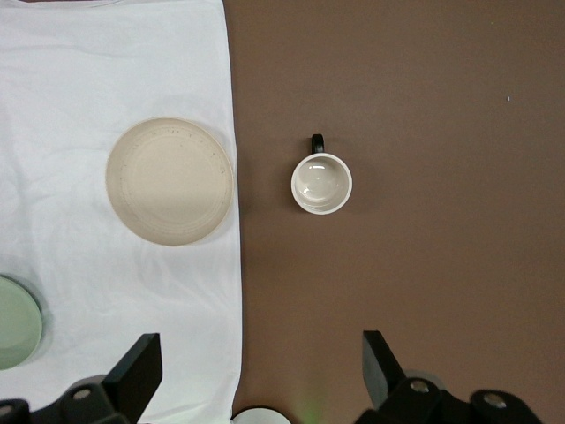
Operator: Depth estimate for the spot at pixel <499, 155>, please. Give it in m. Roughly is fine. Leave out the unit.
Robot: 0.60
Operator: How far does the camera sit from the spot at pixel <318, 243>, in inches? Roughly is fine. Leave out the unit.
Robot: 25
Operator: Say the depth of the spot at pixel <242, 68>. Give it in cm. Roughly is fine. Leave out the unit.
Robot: 58
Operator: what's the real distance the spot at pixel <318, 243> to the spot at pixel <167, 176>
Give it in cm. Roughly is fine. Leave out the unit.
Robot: 30
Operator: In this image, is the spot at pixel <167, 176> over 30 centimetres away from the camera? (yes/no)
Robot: Yes
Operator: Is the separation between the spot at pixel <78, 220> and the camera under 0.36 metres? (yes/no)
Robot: No
